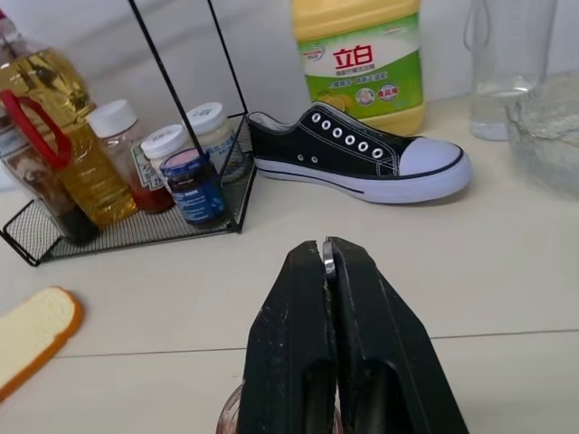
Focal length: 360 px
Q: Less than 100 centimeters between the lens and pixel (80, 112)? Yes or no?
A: yes
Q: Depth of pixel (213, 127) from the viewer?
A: roughly 43.4 centimeters
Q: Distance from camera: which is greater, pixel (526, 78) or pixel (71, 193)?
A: pixel (71, 193)
